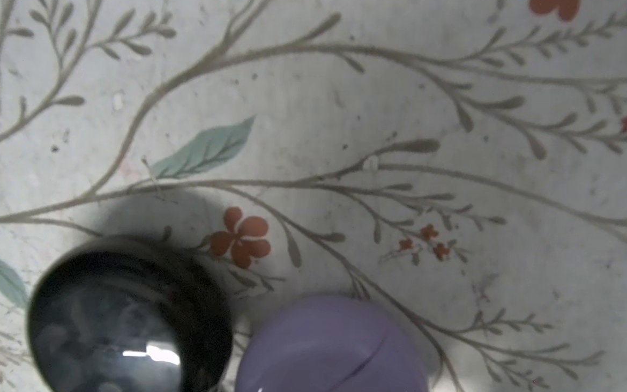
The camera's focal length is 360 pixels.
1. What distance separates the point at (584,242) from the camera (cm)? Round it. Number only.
8
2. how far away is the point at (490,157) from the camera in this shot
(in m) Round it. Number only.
0.08
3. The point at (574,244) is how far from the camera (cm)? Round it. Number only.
8
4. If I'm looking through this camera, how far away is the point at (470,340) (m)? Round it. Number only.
0.09
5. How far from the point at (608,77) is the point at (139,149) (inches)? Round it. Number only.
4
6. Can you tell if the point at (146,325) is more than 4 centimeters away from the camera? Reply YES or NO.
YES.
